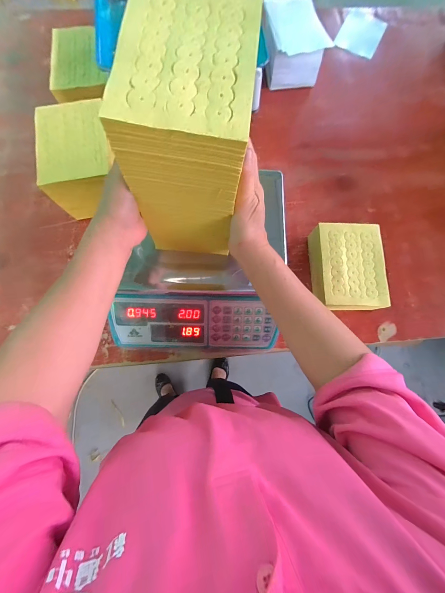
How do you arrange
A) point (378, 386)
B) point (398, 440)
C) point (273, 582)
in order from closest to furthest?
point (273, 582) < point (398, 440) < point (378, 386)

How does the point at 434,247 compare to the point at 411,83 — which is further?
the point at 411,83

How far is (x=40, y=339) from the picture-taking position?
0.242m

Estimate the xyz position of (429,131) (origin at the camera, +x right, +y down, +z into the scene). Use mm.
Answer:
(491, -391, 561)

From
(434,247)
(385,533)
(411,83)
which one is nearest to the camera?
(385,533)

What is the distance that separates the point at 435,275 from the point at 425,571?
1.722ft

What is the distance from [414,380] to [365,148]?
139.8 centimetres

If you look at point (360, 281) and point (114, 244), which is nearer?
point (114, 244)

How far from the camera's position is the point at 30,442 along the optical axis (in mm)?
200

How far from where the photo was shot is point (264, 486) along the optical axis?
0.182 metres

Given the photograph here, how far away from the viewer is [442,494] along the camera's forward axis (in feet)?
0.593

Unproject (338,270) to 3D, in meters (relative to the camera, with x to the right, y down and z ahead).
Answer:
(0.211, -0.047, 0.430)

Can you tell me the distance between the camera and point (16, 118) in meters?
0.574

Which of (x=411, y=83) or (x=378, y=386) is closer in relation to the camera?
(x=378, y=386)

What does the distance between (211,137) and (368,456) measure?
1.048 feet

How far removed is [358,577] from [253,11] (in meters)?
0.431

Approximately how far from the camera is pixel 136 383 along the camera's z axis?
49.76 inches

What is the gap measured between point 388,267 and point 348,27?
0.661 m

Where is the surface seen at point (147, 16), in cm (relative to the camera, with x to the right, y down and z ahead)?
(-6.6, -24.5, 20.7)

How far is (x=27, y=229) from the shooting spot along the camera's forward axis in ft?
1.580

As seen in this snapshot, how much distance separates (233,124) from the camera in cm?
19.2

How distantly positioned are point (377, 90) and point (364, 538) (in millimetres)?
864

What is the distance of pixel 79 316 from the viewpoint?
264 millimetres
